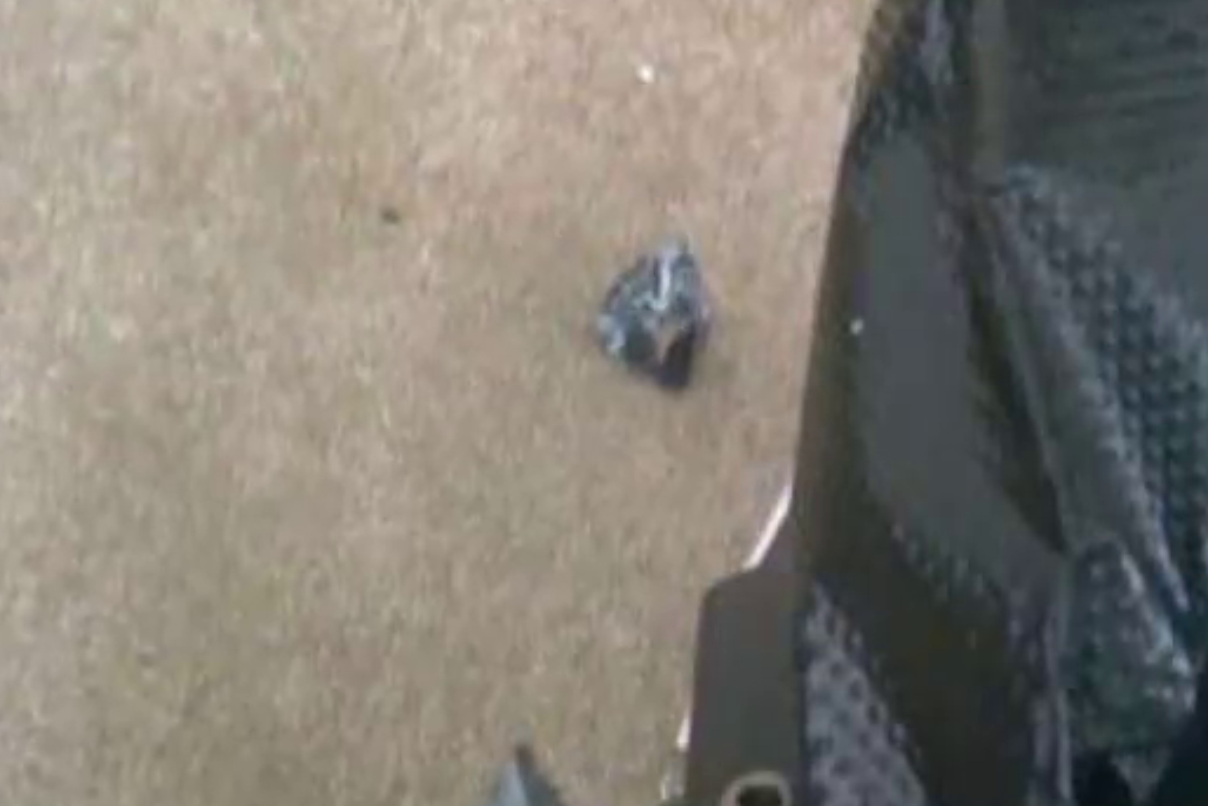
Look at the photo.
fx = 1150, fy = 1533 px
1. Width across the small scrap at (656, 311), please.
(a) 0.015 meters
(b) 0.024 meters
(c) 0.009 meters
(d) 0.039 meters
d
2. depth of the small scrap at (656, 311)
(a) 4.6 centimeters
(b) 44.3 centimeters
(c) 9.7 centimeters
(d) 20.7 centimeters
b
